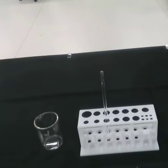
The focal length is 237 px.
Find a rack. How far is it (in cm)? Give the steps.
Location: (117, 133)
Edges: (78, 133), (157, 126)
Size in pixels = sqrt((157 - 78)^2 + (133 - 126)^2) = 79 px
Real size: about 22.8 cm
Distance = focal length * real size / size in pixels = 237 * 22.8 / 79 = 68.4 cm
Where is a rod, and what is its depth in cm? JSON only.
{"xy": [104, 95], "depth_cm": 66.3}
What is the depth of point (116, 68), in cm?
107.5
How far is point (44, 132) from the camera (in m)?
0.672
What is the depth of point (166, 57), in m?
1.132
